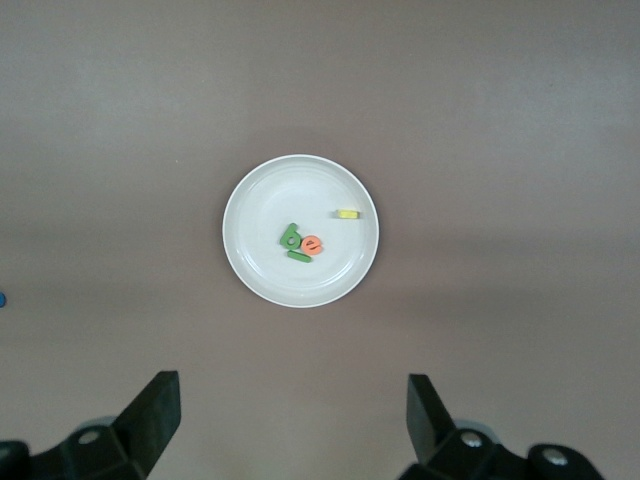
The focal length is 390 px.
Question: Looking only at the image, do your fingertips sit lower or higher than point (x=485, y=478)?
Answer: The fingertips are higher in the image.

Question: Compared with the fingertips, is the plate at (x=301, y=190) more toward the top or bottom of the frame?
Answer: The plate at (x=301, y=190) is closer to the top edge than the fingertips.

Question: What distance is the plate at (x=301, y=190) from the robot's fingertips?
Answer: Around 0.356 m to the plate at (x=301, y=190).

